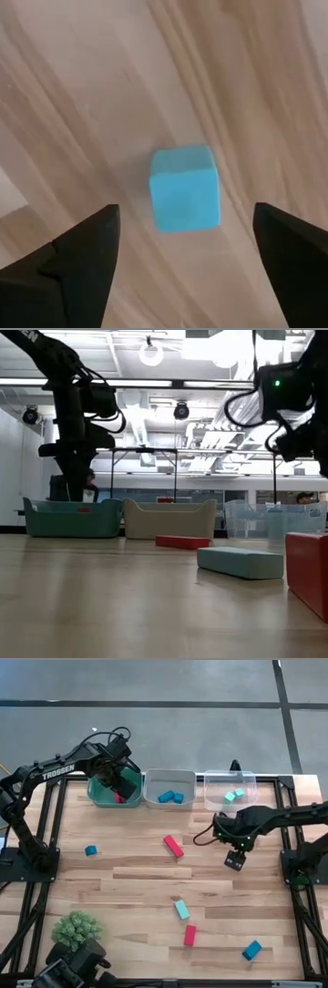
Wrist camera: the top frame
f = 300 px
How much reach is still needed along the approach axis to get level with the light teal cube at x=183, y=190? 2.0cm
